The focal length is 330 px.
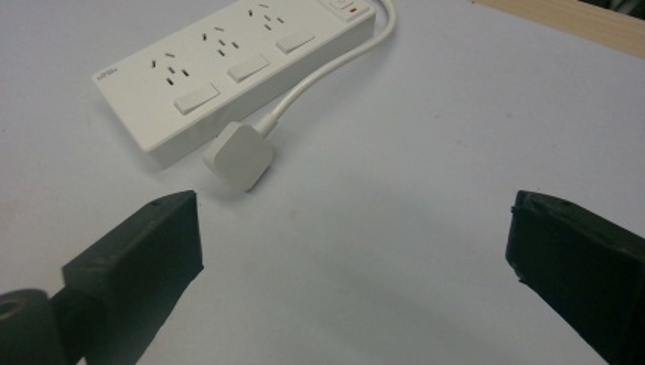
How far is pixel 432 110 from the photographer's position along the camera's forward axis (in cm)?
25.7

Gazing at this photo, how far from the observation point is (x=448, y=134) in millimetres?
247

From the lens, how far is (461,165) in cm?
23.5

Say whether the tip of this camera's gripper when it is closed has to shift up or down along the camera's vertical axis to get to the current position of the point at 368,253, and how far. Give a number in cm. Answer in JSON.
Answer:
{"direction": "down", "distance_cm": 3.8}

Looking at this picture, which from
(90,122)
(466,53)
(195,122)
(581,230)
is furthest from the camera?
(466,53)

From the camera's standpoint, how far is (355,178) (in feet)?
0.749

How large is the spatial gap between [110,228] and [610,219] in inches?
12.88

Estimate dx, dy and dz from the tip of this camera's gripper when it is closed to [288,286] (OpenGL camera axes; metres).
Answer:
(-0.029, -0.056, -0.084)

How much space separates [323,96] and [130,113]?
138mm

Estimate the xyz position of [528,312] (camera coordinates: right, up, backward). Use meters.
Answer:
(0.121, -0.076, -0.192)

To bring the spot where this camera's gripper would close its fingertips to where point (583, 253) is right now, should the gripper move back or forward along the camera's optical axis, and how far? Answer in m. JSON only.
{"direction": "back", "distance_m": 0.043}

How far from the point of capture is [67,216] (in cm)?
21.3

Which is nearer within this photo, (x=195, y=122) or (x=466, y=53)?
(x=195, y=122)

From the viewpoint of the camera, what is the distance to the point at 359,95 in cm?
26.3

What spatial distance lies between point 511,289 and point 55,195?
29.9 centimetres

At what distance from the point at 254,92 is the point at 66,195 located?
0.476 feet

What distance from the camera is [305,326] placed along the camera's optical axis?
0.613 feet

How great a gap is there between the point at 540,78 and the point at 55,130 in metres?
0.386

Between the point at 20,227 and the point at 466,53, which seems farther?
the point at 466,53

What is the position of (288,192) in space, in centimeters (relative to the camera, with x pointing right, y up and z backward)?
(-2.3, -0.7, -22.3)

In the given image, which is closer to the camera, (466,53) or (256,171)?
(256,171)

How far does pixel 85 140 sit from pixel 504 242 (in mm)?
300

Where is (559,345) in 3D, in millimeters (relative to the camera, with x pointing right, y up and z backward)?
(133, -92, -185)

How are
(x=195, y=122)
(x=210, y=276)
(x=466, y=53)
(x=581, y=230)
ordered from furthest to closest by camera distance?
(x=466, y=53), (x=195, y=122), (x=210, y=276), (x=581, y=230)

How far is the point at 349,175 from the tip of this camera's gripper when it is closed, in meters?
0.118

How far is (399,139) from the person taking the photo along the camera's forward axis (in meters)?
0.244

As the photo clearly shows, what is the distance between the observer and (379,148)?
0.788ft
